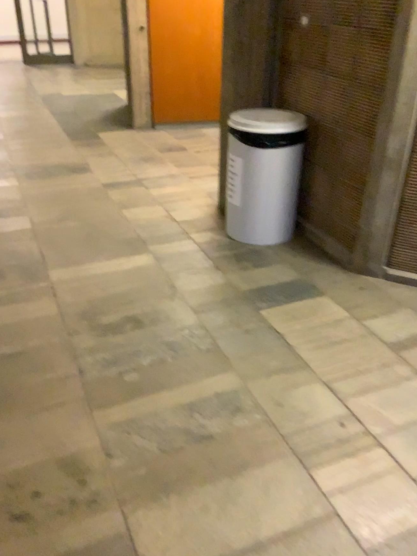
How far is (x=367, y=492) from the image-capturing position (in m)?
1.64

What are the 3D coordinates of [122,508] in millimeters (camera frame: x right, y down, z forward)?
(-261, 705, 1575)

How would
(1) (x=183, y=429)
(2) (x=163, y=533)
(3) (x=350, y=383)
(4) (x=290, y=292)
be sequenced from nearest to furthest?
(2) (x=163, y=533)
(1) (x=183, y=429)
(3) (x=350, y=383)
(4) (x=290, y=292)

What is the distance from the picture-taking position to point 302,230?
3.29 metres

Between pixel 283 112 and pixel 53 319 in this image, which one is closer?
pixel 53 319

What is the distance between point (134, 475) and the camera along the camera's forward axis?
1.69 metres

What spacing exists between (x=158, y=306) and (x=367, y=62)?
1.60 m

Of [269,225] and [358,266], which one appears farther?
[269,225]

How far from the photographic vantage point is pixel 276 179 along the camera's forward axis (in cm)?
292

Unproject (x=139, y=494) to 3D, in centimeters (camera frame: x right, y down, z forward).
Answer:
(-22, 68, 162)

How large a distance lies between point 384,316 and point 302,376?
0.65 meters

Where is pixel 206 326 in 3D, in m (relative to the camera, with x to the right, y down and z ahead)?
(-0.01, 0.23, 2.44)

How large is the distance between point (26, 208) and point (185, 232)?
1.23 m

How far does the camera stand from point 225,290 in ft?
8.92

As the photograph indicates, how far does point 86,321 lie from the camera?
2.46m

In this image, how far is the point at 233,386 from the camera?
207 centimetres

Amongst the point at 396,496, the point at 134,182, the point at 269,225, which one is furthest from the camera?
the point at 134,182

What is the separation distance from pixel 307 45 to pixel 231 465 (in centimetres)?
239

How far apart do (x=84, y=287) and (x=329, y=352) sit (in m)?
1.31

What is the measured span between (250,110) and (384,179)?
1.11 m

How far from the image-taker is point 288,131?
2842 mm

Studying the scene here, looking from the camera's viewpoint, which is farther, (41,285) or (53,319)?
(41,285)

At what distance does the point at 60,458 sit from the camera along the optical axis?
174cm
